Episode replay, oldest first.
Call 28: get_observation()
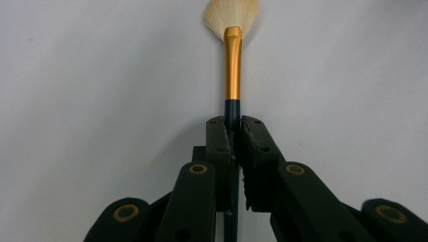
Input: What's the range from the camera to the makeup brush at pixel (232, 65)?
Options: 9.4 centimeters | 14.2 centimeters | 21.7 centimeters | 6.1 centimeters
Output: 9.4 centimeters
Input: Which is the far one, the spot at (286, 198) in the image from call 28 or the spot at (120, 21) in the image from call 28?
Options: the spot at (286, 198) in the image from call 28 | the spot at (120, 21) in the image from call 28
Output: the spot at (120, 21) in the image from call 28
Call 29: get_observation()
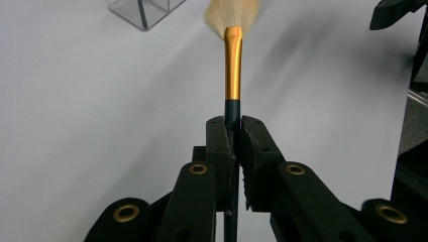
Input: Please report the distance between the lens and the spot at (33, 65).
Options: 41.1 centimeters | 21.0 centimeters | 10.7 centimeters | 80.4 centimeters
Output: 21.0 centimeters
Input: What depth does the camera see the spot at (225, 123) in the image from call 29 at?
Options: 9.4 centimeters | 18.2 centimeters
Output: 9.4 centimeters
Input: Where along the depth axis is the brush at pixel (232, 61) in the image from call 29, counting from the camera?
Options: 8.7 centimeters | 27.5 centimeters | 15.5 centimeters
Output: 8.7 centimeters
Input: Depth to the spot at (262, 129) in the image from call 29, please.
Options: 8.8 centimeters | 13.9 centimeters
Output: 8.8 centimeters
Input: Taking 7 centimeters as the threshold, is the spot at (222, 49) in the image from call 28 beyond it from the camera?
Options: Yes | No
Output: Yes
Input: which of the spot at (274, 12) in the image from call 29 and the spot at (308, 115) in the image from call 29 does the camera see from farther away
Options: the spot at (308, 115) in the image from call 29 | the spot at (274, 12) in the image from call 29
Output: the spot at (274, 12) in the image from call 29
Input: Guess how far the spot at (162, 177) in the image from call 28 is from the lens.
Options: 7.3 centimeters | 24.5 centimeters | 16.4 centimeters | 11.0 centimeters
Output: 11.0 centimeters
